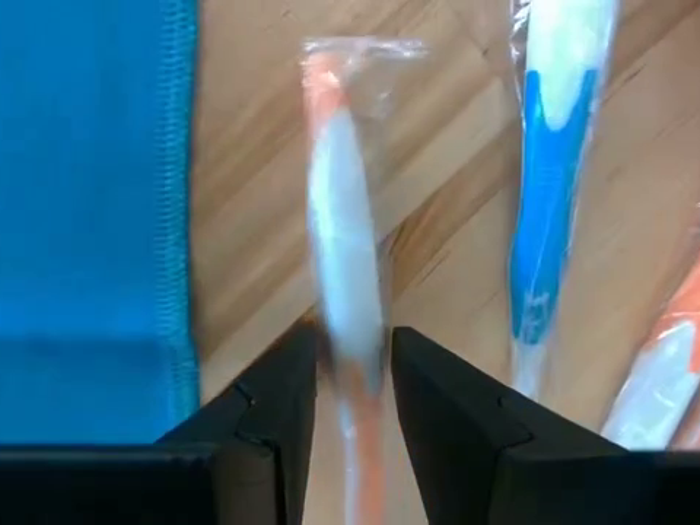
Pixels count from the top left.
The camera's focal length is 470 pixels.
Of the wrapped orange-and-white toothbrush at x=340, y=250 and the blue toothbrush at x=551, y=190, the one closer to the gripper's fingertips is the wrapped orange-and-white toothbrush.
